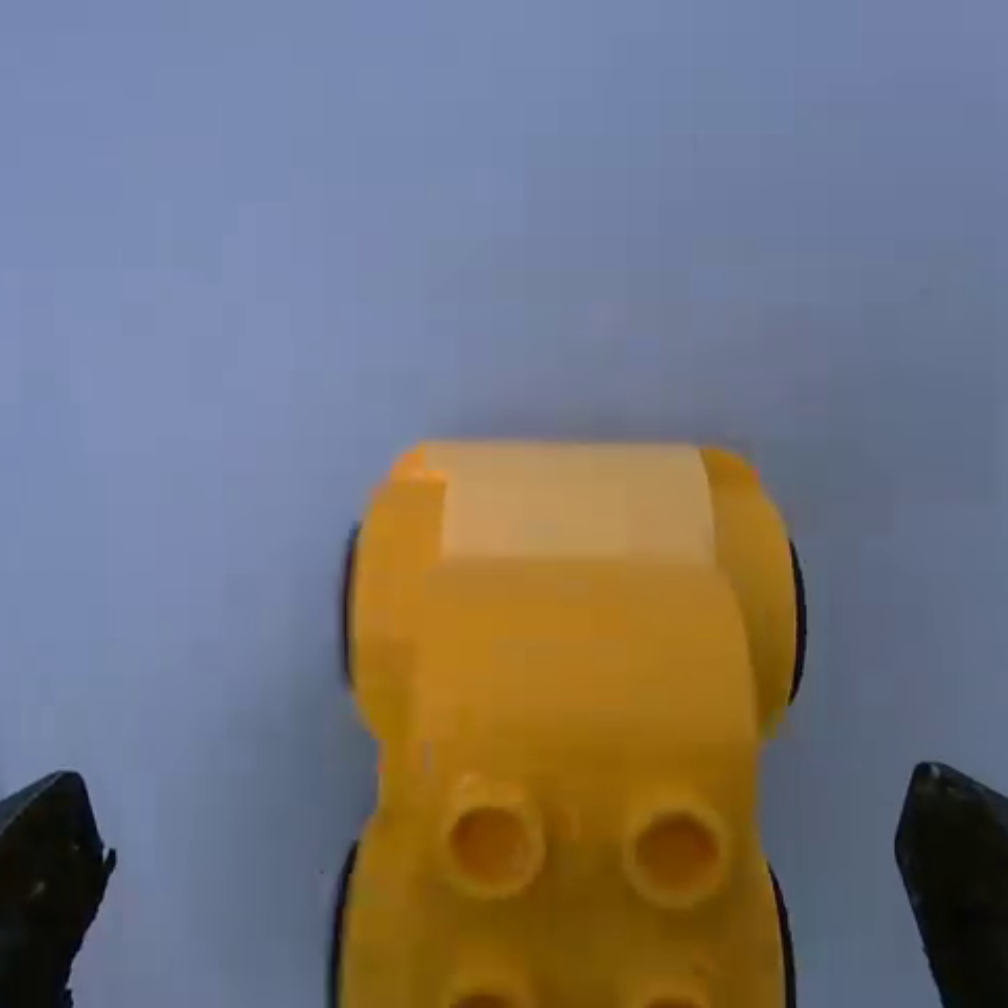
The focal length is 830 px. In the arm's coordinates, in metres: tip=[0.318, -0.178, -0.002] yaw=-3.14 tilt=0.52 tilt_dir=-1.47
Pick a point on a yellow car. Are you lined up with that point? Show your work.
Yellow car: pixel (597, 901)
Spot straight below the gripper: (499, 815)
Offset right in the picture ≈ 0.010 m
Offset up in the picture ≈ -0.002 m
Picture right, in the arm's axes = (cos(yaw), sin(yaw)) = (cos(-3.14), sin(-3.14)) = (-1.000, -0.002)
Picture up, in the arm's axes = (-sin(yaw), cos(yaw)) = (0.002, -1.000)
Move = offset right × picture right + offset up × picture up = 0.010 × (-1.000, -0.002) + (-0.002) × (0.002, -1.000) = (-0.010, 0.002) m
Target = tip + move = (0.318, -0.178) + (-0.010, 0.002) = (0.308, -0.176) m
Length of the move = √((-0.010)² + 0.002²) = 0.010 m
Lined up (within 0.02 m)? 0.010 < 0.02, so yes
